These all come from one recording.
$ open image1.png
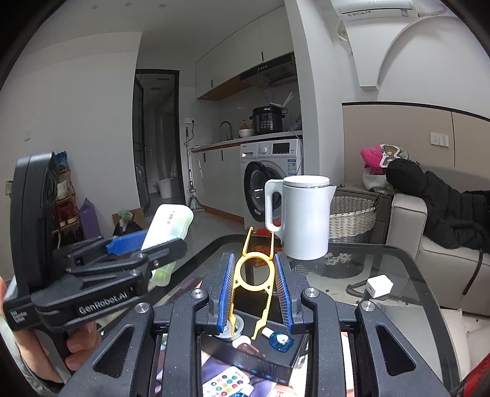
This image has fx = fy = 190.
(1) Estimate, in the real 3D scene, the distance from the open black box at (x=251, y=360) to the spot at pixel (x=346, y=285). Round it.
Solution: Roughly 30 centimeters
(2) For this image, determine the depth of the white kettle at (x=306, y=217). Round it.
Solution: Roughly 48 centimeters
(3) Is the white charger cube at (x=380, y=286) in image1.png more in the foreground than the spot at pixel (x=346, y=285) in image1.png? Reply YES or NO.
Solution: YES
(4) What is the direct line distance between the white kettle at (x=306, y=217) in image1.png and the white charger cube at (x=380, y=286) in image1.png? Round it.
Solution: Roughly 26 centimeters
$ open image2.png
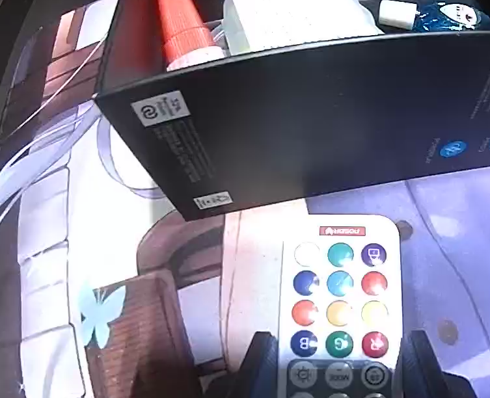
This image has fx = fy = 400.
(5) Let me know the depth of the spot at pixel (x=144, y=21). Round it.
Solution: Roughly 13 centimeters
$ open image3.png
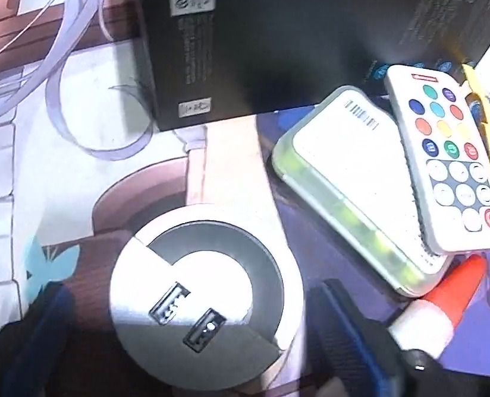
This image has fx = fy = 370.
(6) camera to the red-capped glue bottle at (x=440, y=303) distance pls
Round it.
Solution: Roughly 11 centimeters
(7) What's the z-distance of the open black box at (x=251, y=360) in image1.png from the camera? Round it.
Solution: Roughly 18 centimeters
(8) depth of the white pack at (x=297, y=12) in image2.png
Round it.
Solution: Roughly 14 centimeters
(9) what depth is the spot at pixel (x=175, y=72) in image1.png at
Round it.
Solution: Roughly 200 centimeters
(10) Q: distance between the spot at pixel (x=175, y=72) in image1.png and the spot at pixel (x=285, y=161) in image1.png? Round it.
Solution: Roughly 228 centimeters
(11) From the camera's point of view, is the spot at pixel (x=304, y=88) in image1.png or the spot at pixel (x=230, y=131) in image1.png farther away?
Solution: The spot at pixel (x=230, y=131) in image1.png
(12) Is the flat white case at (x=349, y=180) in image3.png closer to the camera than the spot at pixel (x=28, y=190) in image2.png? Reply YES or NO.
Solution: YES
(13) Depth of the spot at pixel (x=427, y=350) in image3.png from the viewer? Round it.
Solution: Roughly 10 centimeters
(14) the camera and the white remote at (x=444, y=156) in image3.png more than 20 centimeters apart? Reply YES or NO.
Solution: NO
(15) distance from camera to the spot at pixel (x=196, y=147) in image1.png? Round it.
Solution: Roughly 239 centimeters
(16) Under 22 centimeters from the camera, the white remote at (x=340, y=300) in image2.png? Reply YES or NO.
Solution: YES
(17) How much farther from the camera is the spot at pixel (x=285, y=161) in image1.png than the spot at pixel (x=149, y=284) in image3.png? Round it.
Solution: 120 centimeters
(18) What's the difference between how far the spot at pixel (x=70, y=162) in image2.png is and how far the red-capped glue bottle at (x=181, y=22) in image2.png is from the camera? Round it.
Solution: Roughly 5 centimeters
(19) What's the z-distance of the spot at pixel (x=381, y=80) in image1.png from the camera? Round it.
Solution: Roughly 103 centimeters
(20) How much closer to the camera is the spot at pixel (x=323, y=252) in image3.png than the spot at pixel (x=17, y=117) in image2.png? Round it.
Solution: 8 centimeters
